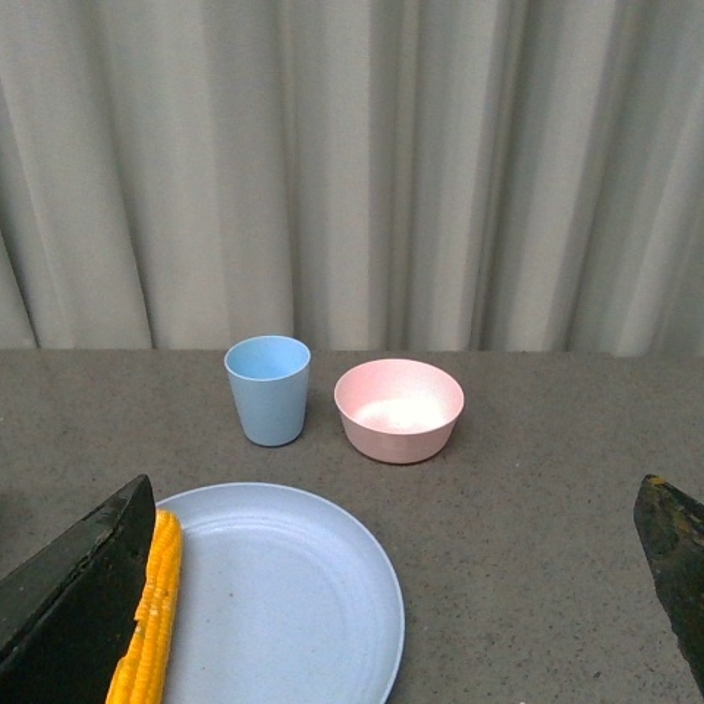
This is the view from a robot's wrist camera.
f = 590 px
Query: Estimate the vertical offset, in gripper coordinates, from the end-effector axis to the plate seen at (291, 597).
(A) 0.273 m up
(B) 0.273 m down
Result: (B)
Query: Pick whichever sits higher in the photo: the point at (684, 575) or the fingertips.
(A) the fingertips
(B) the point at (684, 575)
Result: (A)
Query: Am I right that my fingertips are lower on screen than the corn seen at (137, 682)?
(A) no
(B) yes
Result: (A)
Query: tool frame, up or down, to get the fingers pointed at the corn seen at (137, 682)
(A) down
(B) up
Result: (A)
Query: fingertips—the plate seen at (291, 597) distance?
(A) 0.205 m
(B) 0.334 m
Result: (B)
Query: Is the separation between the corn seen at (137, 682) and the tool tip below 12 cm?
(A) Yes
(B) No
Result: (B)
